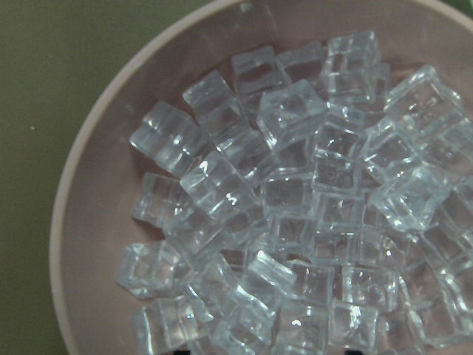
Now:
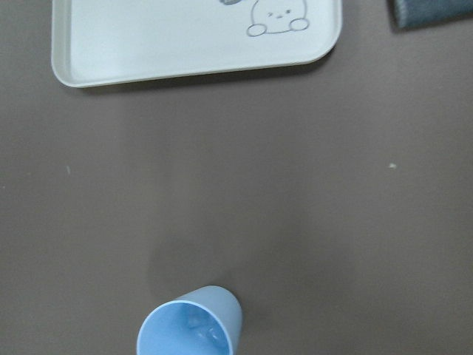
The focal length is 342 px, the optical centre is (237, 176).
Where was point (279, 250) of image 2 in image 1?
out of view
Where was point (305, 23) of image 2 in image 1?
out of view
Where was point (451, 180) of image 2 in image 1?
out of view
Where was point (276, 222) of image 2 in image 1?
out of view
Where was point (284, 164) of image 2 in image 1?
out of view
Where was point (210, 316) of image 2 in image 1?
out of view
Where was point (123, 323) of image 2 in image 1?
out of view
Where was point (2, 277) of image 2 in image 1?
out of view
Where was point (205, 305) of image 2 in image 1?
out of view
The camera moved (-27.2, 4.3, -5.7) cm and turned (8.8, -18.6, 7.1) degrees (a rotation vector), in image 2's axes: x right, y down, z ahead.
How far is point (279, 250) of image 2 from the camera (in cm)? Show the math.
Match in image 1: out of view, so can't triangulate
Estimated depth ≈ 32.6 cm
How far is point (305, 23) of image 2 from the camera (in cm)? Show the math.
Match in image 1: out of view, so can't triangulate
Estimated depth ≈ 32.7 cm
